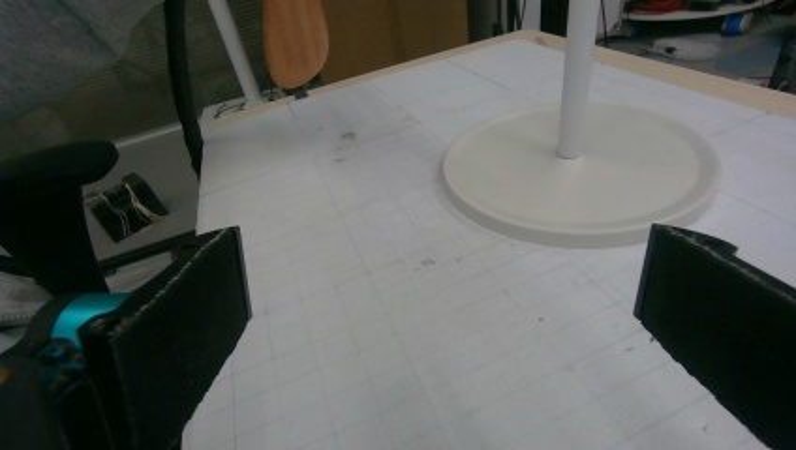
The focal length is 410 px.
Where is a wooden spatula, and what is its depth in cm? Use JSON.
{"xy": [299, 68], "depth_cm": 36.5}
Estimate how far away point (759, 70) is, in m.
2.208
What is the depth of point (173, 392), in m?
0.066
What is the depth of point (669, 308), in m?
0.079
